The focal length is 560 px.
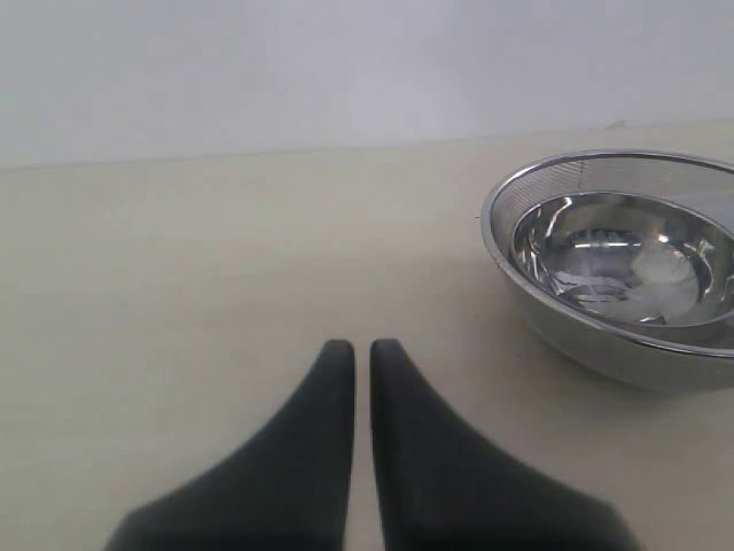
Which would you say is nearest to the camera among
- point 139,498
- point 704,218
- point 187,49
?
point 139,498

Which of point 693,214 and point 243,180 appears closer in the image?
point 693,214

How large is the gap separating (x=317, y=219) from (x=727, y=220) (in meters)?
0.337

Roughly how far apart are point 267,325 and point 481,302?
161 millimetres

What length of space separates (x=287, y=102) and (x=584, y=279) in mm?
402

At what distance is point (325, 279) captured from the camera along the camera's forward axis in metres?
0.461

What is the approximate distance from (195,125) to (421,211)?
11.73 inches

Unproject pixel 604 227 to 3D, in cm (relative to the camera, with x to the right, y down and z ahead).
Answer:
(17.6, -1.7, 41.7)

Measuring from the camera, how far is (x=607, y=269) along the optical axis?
1.327 ft

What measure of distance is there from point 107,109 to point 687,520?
651mm

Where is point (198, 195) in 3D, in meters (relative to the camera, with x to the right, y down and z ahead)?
(-0.176, -0.058, 0.600)

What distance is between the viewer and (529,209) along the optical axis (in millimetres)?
404

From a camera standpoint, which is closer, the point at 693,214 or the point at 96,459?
the point at 96,459

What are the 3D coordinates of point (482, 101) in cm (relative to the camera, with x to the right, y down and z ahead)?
(13.9, -17.6, 67.0)

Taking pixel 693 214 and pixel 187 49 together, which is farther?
pixel 187 49

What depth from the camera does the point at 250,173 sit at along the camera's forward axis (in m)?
0.643

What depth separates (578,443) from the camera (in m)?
0.318

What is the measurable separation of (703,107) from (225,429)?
670mm

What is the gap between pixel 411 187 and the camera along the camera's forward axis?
0.600m

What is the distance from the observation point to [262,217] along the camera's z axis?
556mm

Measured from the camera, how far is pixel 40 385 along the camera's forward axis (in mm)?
371

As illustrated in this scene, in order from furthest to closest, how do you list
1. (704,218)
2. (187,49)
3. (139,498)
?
(187,49), (704,218), (139,498)

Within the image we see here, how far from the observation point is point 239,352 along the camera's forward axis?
39.0 cm
